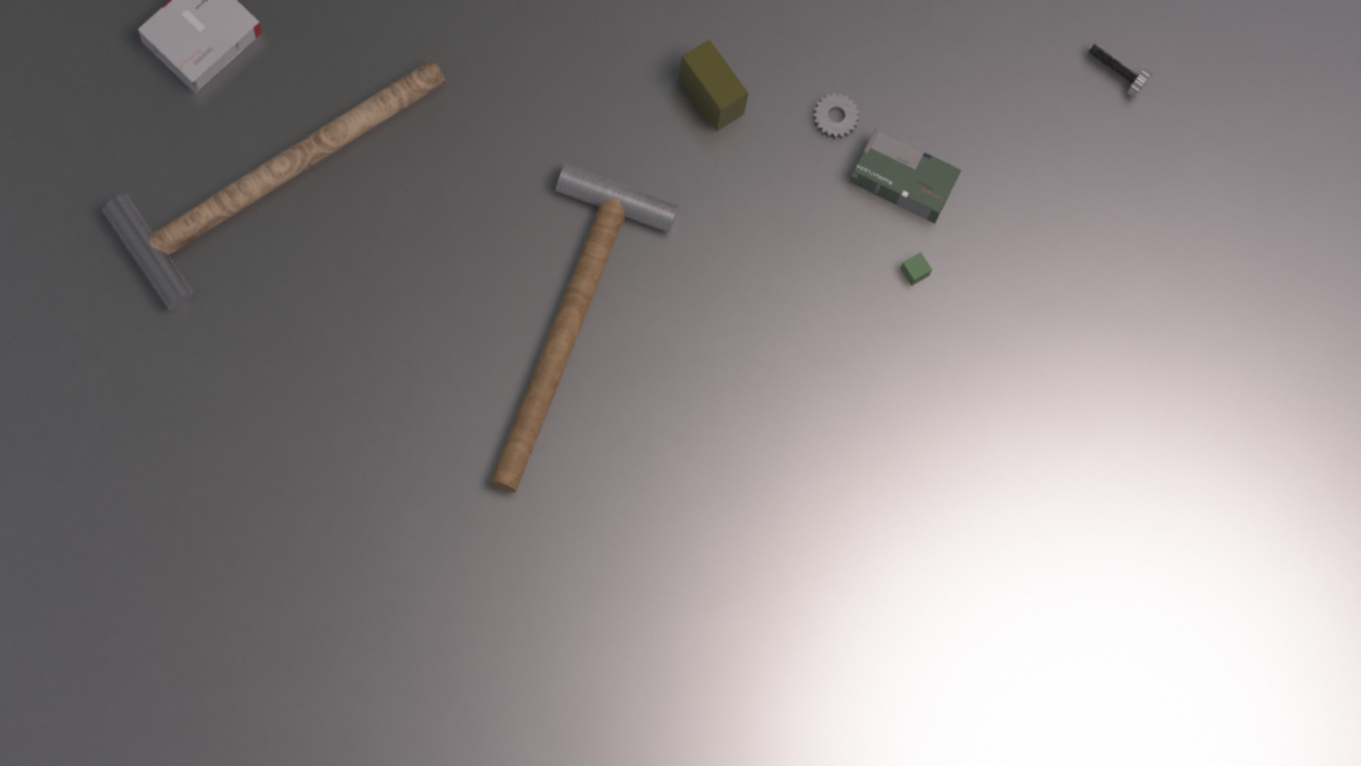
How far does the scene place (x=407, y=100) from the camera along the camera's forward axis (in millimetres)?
2760

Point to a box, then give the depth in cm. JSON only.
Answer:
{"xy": [713, 85], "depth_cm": 274.0}

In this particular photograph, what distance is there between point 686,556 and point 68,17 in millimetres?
755

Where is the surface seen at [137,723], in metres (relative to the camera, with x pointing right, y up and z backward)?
(-0.469, -0.294, -2.621)

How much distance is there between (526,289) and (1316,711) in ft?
2.62

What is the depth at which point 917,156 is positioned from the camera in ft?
9.06

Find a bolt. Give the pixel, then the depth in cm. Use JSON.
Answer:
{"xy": [1121, 70], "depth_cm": 280.7}

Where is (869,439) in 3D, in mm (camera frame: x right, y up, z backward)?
(170, -51, -2722)

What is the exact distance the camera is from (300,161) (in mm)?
2736

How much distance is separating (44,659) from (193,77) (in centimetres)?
54.1

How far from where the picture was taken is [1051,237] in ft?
9.12

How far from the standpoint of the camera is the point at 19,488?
2.67 metres

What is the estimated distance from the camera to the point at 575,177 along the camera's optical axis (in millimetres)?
2743

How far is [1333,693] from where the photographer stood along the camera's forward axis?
8.810 feet

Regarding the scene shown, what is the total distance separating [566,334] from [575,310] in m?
0.02

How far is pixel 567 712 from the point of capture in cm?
264.4
